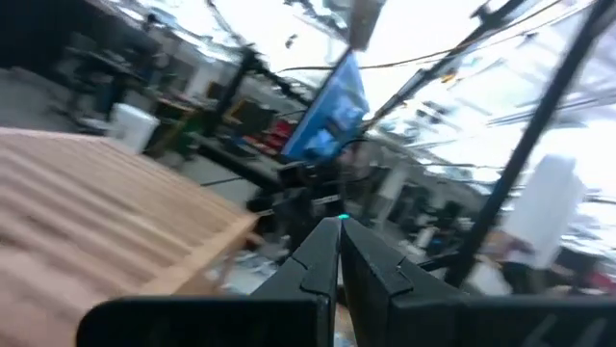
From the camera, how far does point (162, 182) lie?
0.396m

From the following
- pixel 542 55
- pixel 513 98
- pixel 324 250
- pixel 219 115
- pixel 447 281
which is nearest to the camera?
pixel 324 250

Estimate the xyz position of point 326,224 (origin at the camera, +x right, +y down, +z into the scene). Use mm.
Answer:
(5, 15, 99)

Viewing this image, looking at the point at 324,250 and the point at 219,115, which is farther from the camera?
the point at 219,115

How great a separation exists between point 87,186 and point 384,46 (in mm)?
3940

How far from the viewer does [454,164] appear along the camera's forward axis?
4.740m

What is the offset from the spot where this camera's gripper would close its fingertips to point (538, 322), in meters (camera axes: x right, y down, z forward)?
(0.016, -0.002, -0.074)

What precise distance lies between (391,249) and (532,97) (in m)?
4.825

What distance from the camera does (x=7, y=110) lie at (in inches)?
118.61

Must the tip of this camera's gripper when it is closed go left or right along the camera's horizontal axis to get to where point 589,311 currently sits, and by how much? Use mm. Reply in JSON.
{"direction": "right", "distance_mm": 22}

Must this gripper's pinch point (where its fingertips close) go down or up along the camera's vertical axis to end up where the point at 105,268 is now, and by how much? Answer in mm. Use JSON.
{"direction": "down", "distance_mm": 37}

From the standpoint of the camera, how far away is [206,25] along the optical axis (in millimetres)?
4400

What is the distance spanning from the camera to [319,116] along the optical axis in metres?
1.122

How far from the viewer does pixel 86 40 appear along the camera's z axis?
3.642 metres

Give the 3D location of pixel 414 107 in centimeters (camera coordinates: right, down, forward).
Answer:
(154.7, -103.0, 464.6)

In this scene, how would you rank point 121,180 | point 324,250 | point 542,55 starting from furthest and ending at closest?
1. point 542,55
2. point 121,180
3. point 324,250

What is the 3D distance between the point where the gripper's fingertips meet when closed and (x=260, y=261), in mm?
600

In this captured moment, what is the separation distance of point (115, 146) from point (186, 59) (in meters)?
4.629

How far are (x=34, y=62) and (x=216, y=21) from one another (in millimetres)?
2459

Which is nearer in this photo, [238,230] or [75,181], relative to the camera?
[75,181]

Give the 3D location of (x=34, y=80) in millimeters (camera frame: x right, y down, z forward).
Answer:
(-3858, -1338, 4302)

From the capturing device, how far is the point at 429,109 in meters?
4.600

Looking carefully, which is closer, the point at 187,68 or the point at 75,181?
the point at 75,181

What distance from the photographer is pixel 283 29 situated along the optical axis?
4.301 metres

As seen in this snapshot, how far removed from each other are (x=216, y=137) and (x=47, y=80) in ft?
14.842

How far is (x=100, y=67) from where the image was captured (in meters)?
3.717

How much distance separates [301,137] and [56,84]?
15.895 feet
